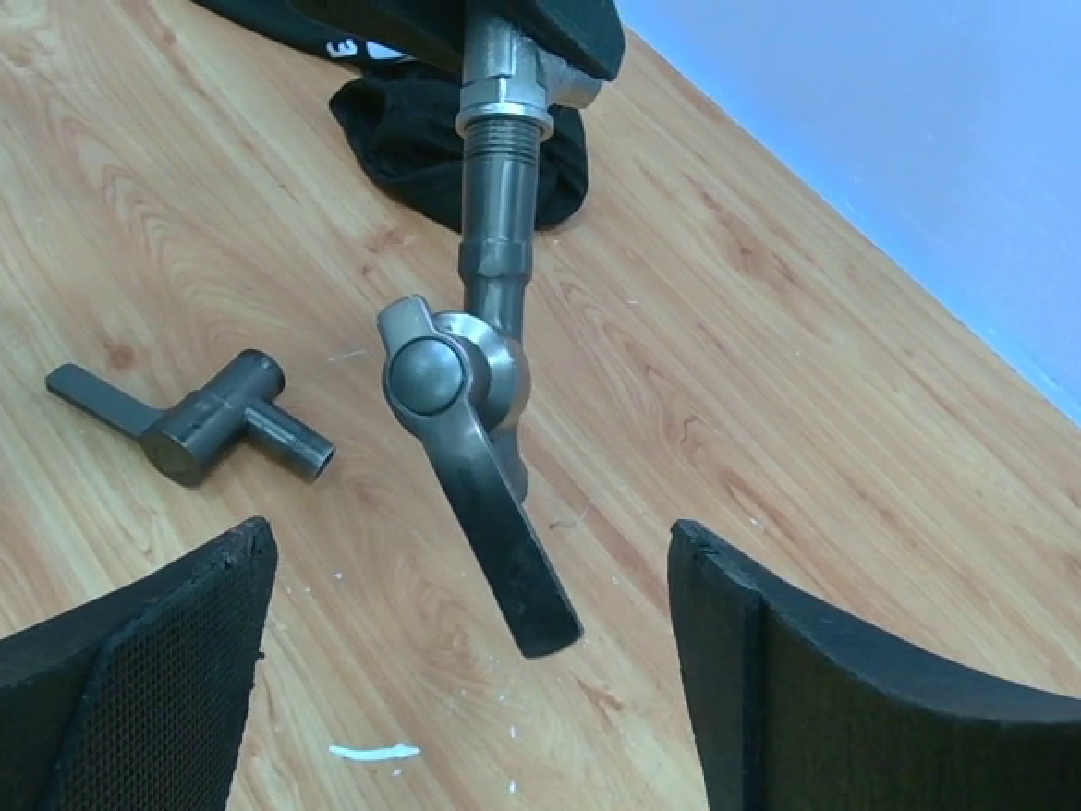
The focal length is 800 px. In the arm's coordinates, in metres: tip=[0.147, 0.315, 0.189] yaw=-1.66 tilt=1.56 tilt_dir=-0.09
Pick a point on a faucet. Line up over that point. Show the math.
Faucet: at (455, 374)
Where the gripper would land: (468, 550)
Gap right in the image ≈ -0.009 m
Gap up in the image ≈ 0.027 m
Image right, in the arm's axes = (cos(yaw), sin(yaw)) = (cos(-1.66), sin(-1.66)) = (-0.089, -0.996)
Image up, in the arm's axes = (-sin(yaw), cos(yaw)) = (0.996, -0.089)
Move = gap right * image right + gap up * image up = -0.009 * (-0.089, -0.996) + 0.027 * (0.996, -0.089) = (0.028, 0.007) m
Target = tip + move = (0.147, 0.315) + (0.028, 0.007) = (0.175, 0.322) m
Length of the move = sqrt(0.028^2 + 0.007^2) = 0.029 m
Lined up before moving (within 0.02 m)? 0.029 >= 0.02, so no
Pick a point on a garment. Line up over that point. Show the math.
Garment: at (394, 106)
Where the gripper would land: (468, 550)
Gap right in the image ≈ -0.020 m
Gap up in the image ≈ 0.406 m
Image right, in the arm's axes = (cos(yaw), sin(yaw)) = (cos(-1.66), sin(-1.66)) = (-0.089, -0.996)
Image up, in the arm's axes = (-sin(yaw), cos(yaw)) = (0.996, -0.089)
Move = gap right * image right + gap up * image up = -0.020 * (-0.089, -0.996) + 0.406 * (0.996, -0.089) = (0.406, -0.016) m
Target = tip + move = (0.147, 0.315) + (0.406, -0.016) = (0.553, 0.299) m
Length of the move = sqrt(0.406^2 + (-0.016)^2) = 0.406 m
Lined up before moving (within 0.02 m)? 0.406 >= 0.02, so no
